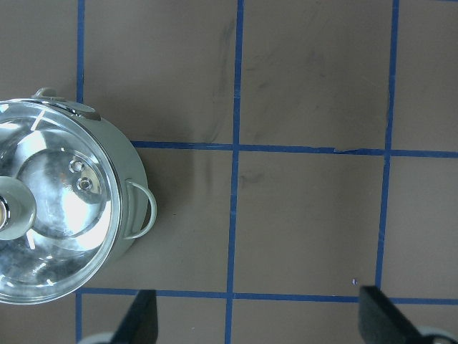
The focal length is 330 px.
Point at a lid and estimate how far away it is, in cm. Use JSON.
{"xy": [53, 159], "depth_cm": 46.3}
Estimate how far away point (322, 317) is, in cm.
53.7
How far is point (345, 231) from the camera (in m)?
0.53
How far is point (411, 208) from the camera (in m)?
0.52
